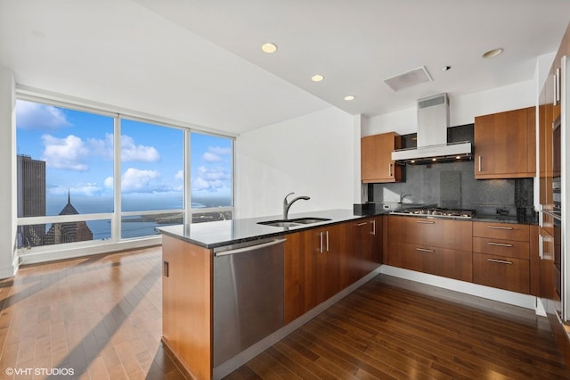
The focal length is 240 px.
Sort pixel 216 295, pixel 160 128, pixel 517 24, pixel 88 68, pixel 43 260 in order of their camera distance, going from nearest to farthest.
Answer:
pixel 216 295, pixel 517 24, pixel 88 68, pixel 43 260, pixel 160 128

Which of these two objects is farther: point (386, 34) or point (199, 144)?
point (199, 144)

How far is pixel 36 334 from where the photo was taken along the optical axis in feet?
6.31

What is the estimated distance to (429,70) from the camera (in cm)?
251

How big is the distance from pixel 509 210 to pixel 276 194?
4.02 metres

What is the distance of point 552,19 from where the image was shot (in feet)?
5.74

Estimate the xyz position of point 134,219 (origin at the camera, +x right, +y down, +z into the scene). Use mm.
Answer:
(-3137, 620, 4918)

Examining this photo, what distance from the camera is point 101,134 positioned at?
461cm

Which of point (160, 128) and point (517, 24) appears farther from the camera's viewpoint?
point (160, 128)

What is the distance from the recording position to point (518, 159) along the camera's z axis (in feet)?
8.39

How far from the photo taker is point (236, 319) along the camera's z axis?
1.49 metres

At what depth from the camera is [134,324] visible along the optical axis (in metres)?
2.11

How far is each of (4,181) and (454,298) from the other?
5.82 metres

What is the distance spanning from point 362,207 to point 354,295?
5.04 feet

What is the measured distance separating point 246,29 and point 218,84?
71.9 inches

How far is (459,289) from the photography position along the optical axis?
2.82m

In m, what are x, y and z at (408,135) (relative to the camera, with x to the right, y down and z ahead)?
(1.90, -0.84, 3.64)

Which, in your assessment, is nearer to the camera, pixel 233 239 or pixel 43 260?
pixel 233 239

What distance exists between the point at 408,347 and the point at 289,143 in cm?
428

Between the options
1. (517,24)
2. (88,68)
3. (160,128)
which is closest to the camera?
(517,24)

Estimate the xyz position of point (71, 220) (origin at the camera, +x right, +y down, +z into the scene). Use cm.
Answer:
(-383, 55, 425)

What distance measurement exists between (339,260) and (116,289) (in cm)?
267

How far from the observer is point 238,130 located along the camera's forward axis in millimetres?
6324
